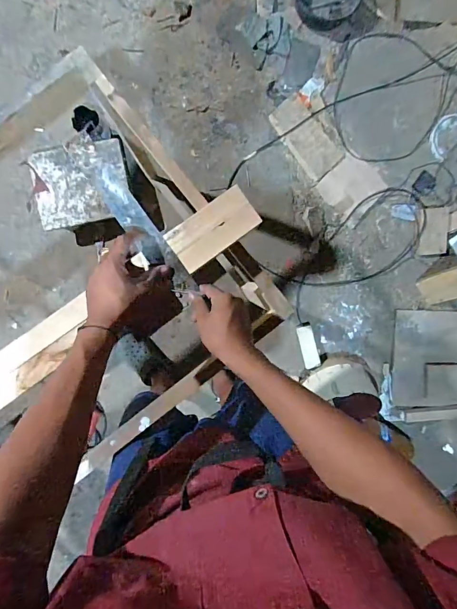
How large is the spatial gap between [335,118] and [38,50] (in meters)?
1.123

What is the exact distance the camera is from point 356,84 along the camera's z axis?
1.430 meters

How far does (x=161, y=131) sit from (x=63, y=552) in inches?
51.96

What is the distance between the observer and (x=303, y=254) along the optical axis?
1418 mm

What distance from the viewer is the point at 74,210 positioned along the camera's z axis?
1238 millimetres

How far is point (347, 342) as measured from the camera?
1.441m

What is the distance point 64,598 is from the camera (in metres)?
0.254

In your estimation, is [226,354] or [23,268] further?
[23,268]

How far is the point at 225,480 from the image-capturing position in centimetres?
43.3

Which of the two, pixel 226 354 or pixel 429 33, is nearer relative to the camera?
pixel 226 354

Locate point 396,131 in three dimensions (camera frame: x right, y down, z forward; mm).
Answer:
(647, -667, 1432)

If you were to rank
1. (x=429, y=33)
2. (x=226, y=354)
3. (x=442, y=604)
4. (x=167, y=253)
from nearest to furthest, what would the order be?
1. (x=442, y=604)
2. (x=226, y=354)
3. (x=167, y=253)
4. (x=429, y=33)

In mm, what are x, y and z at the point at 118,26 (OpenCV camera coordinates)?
(-397, -1005, 1347)

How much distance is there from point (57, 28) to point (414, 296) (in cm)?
166.5

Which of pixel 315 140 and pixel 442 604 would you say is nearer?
pixel 442 604

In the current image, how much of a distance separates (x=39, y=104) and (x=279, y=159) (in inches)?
34.15

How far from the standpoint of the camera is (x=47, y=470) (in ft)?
1.143

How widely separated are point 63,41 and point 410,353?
1735mm

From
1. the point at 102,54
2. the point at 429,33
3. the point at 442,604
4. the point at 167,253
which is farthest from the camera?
the point at 429,33

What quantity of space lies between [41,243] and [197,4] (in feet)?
3.469

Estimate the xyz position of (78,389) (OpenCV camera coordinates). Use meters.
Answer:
(-0.164, 0.093, 0.409)

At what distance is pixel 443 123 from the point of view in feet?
4.701

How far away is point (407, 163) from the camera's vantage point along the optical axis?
144.1cm
